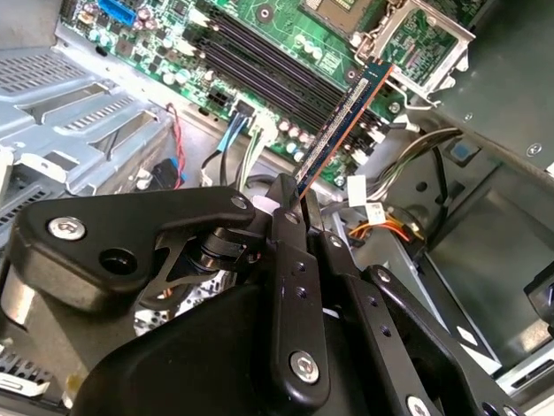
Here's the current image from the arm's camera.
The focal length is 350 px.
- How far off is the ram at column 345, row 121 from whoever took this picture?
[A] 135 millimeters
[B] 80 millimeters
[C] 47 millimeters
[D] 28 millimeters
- A
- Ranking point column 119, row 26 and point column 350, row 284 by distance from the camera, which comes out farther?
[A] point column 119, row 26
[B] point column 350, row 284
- A
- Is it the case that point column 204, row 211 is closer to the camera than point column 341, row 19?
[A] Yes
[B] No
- A
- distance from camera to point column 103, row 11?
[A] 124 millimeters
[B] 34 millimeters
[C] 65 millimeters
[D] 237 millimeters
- D
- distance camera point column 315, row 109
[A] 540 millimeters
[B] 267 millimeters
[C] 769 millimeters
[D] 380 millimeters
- B
